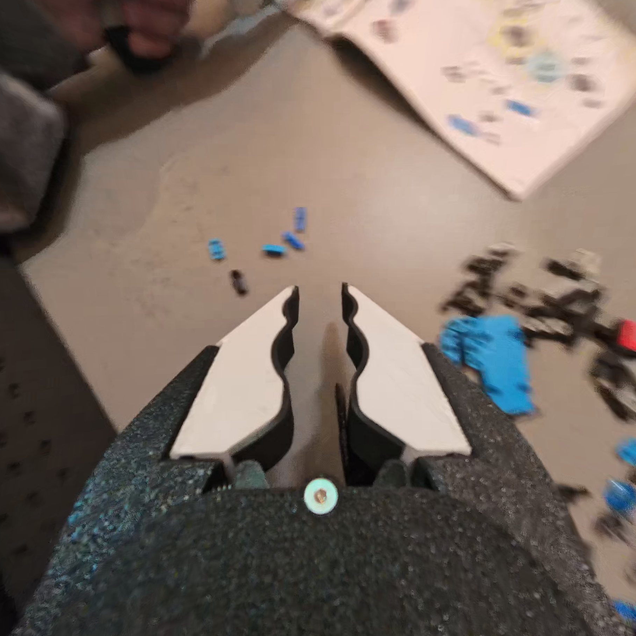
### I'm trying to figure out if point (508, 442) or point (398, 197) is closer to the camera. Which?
point (508, 442)

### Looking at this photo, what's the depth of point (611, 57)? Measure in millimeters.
176 millimeters

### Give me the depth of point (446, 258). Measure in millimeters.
181 millimeters

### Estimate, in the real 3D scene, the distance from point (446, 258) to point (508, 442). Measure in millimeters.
142 millimeters

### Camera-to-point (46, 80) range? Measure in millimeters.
196 millimeters

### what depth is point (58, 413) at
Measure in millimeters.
185 millimeters

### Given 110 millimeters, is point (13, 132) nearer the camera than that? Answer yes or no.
no

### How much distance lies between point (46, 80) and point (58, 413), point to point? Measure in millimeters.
224 millimeters

